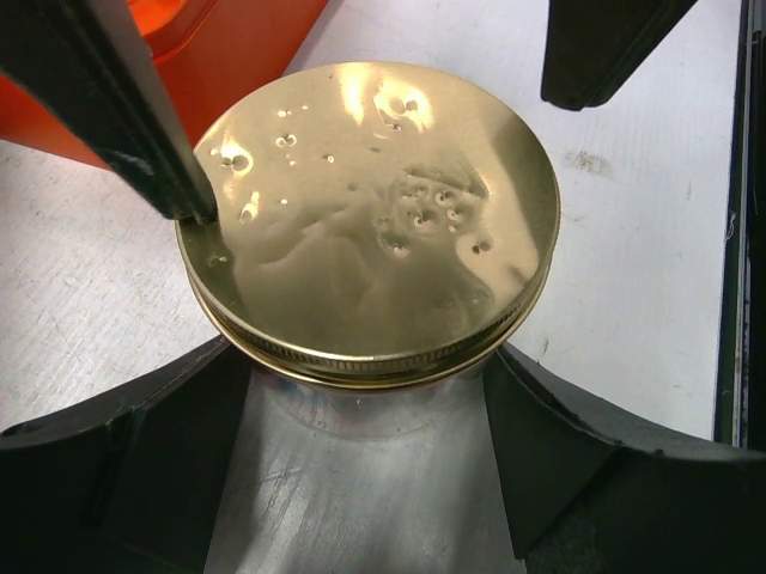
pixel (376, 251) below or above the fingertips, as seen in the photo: above
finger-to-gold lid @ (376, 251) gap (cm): 6
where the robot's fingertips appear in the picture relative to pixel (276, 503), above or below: above
